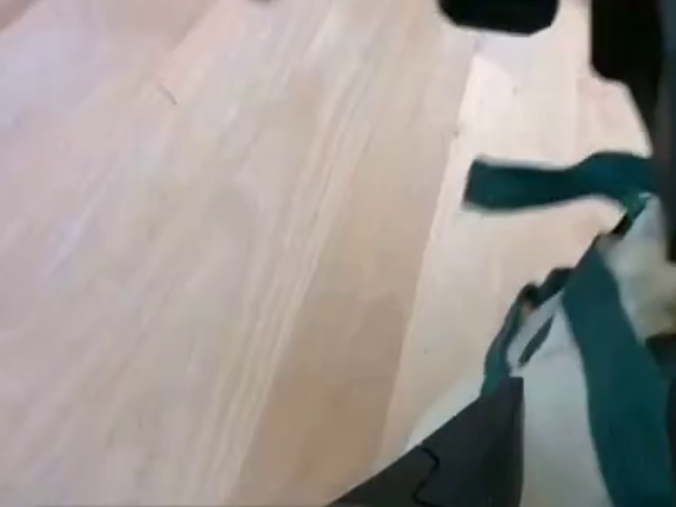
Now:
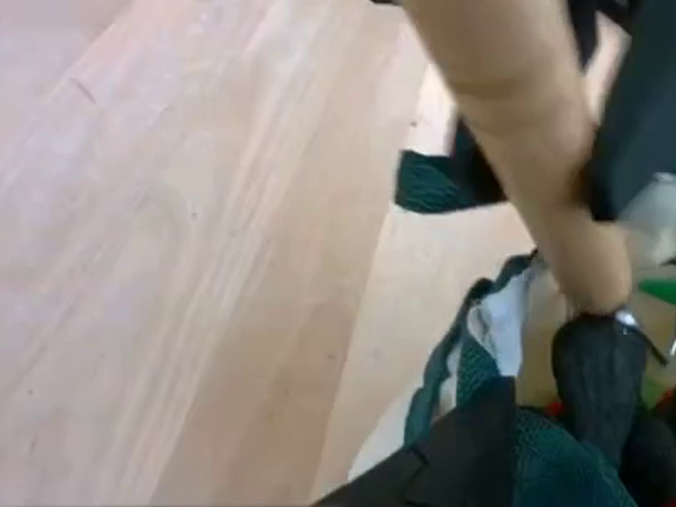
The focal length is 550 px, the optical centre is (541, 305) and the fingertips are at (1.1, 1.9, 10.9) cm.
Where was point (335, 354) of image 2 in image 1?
[392, 349]
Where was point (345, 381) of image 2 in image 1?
[400, 375]
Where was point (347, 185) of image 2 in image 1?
[400, 186]
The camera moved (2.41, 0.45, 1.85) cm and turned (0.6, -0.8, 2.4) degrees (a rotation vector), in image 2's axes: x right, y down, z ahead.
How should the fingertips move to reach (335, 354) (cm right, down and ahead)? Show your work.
Same point in image 1: (392, 349)
Lens distortion: small
Corrected for the turn = (392, 349) rotated by (-0.6, 0.8, -2.4) degrees = (402, 361)
Disparity in x = 402 - 335 = 67 px
Pixels from centre = 402 - 541 = -139 px
Depth = (focal length · move right - pixels from centre · move ahead) / disparity = (550 · 2.41 - (-139) · 1.85) / 67 = (1325.5 - (-257.15)) / 67 = 1582.65 / 67 = 23.6 cm
Right of the camera = (x - centre x) · depth / focal length = (335 - 541) · 23.6 / 550 = -8.8 cm
Down from the camera = (y - centre y) · depth / focal length = (354 - 305) · 23.6 / 550 = 2.1 cm
From the fingertips = (right, down, depth) - fingertips = (-8.8, 2.1, 23.6) - (1.1, 1.9, 10.9) = (-9.9, 0.2, 12.7) cm
Between the fingers? no
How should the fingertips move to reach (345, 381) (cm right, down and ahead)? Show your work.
Same point in image 1: (400, 375)
Lens distortion: small
Corrected for the turn = (400, 375) rotated by (-0.6, 0.8, -2.4) degrees = (411, 386)
Disparity in x = 411 - 345 = 66 px
Pixels from centre = 411 - 541 = -130 px
Depth = (focal length · move right - pixels from centre · move ahead) / disparity = (550 · 2.41 - (-130) · 1.85) / 66 = (1325.5 - (-240.5)) / 66 = 1566 / 66 = 23.7 cm
Right of the camera = (x - centre x) · depth / focal length = (345 - 541) · 23.7 / 550 = -8.4 cm
Down from the camera = (y - centre y) · depth / focal length = (381 - 305) · 23.7 / 550 = 3.3 cm
From the fingertips = (right, down, depth) - fingertips = (-8.4, 3.3, 23.7) - (1.1, 1.9, 10.9) = (-9.5, 1.4, 12.8) cm
Between the fingers? no
